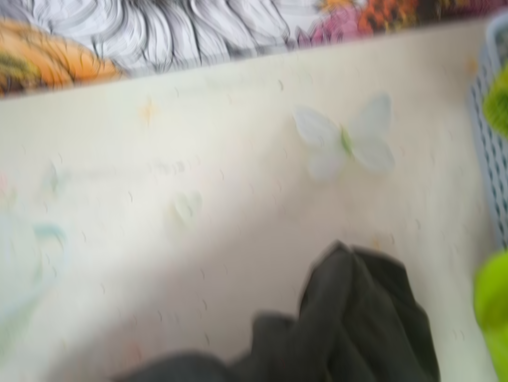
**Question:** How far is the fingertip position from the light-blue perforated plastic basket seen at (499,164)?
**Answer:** roughly 23.6 centimetres

